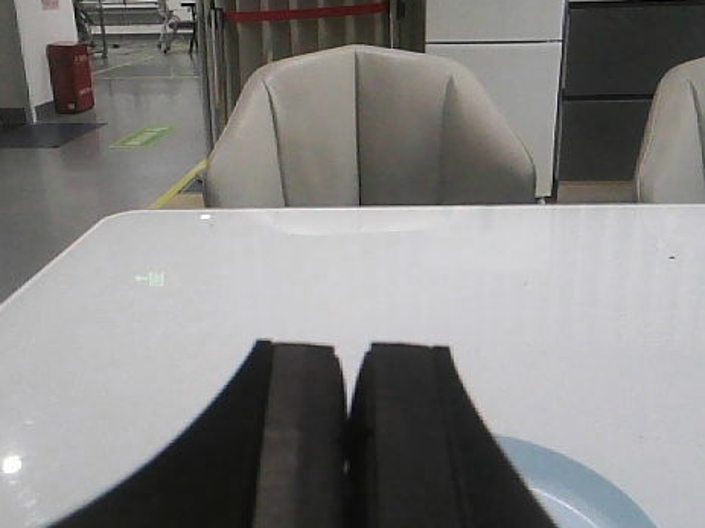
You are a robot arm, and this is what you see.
If you measured straight from the spot at pixel x=454, y=120 to the spot at pixel x=352, y=78 with a ruler, what would you get?
=> About 0.182 m.
distance camera the spot at pixel x=684, y=498
=> About 0.403 m.
Tell me whether the spot at pixel x=352, y=78 is closer to the camera than the spot at pixel x=690, y=365. Write 1 for yes and 0 for no.
=> 0
Find the distance between the spot at pixel x=611, y=210 and the camera.
=> About 0.875 m.
Tell me the distance from the viewpoint to the spot at pixel x=454, y=120.
=> About 1.133 m.
